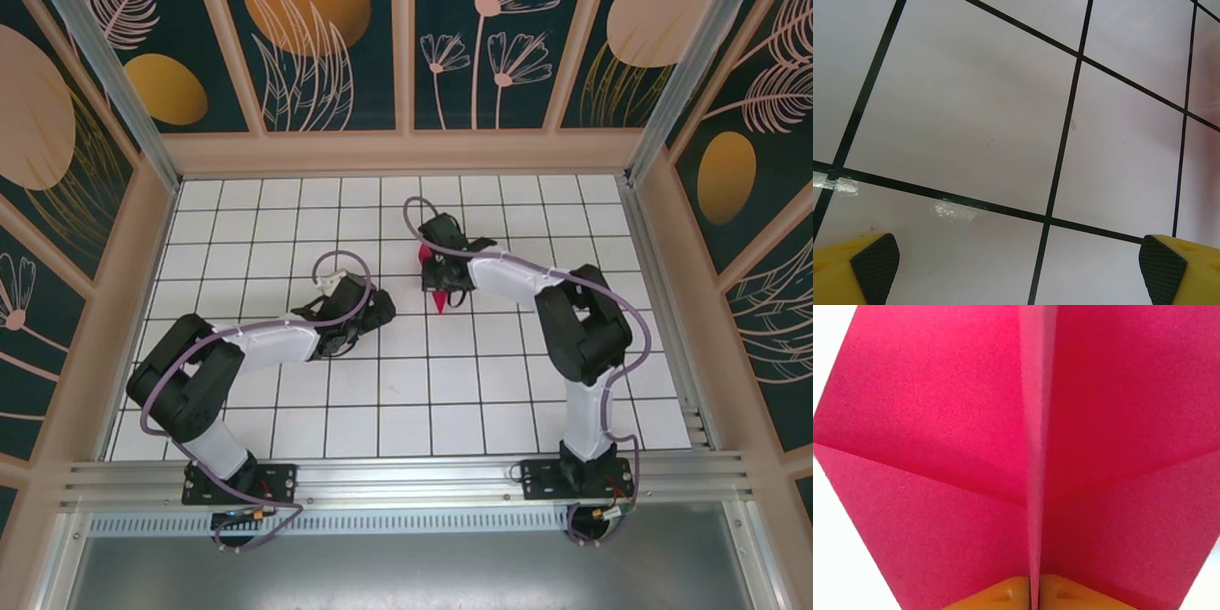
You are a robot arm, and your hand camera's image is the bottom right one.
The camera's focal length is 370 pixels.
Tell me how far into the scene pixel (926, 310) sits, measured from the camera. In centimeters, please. 8.5 cm
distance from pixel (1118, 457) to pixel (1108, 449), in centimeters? 0.3 cm
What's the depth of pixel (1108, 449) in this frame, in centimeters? 8.2 cm
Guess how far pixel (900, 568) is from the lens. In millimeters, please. 92 mm
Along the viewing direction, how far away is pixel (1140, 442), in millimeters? 82 mm
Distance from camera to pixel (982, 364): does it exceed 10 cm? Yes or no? No
